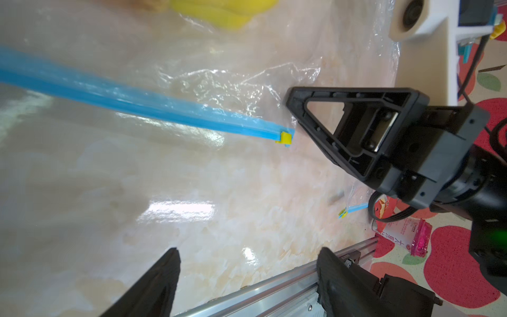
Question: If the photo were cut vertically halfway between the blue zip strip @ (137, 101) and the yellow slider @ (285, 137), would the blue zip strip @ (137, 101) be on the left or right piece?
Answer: left

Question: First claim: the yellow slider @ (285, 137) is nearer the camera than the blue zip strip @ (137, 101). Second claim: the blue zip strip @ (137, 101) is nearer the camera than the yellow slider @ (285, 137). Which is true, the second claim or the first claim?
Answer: the second claim

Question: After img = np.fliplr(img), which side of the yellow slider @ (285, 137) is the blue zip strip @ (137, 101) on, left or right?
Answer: right

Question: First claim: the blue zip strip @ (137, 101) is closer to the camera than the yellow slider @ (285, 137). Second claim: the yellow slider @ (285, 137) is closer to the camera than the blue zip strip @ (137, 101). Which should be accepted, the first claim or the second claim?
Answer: the first claim

